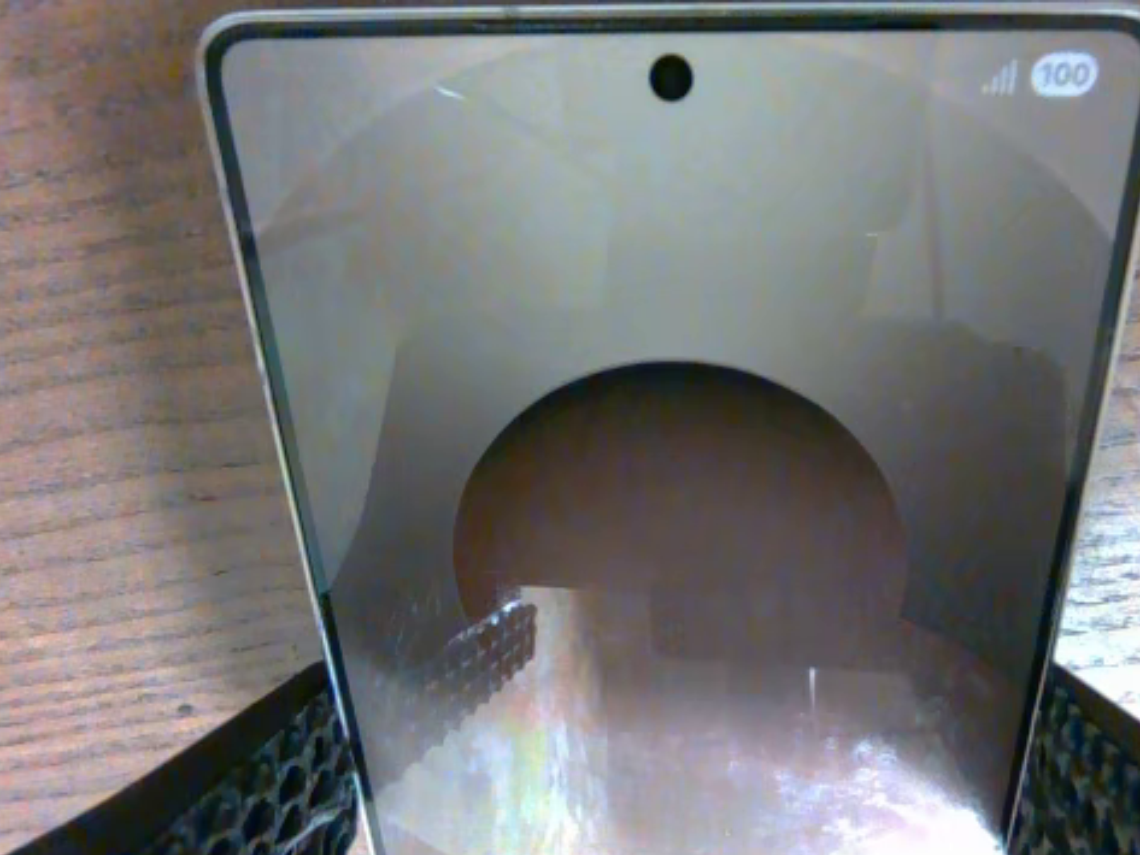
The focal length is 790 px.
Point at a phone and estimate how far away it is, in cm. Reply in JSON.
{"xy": [688, 256], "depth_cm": 7.2}
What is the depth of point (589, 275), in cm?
7.3
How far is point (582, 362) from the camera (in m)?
0.076
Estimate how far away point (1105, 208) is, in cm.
7.2
